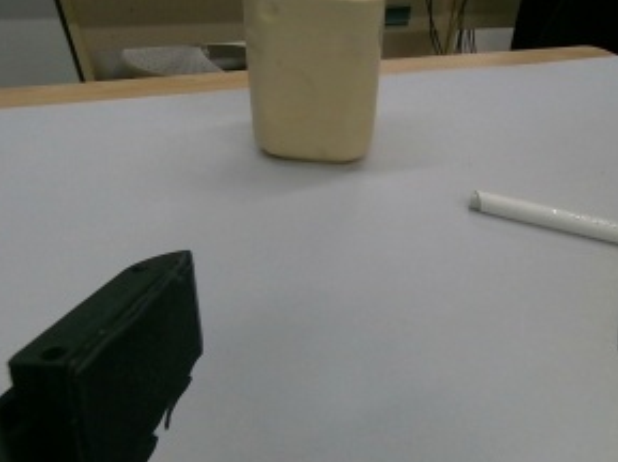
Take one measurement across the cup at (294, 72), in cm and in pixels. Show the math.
Real span ≈ 7.9 cm
Opposite edges: (249, 72), (377, 72)
Span in pixels = 377 − 249 = 128 px
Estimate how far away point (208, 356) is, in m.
0.202
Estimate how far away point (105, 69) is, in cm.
138.5
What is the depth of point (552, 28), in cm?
140.0
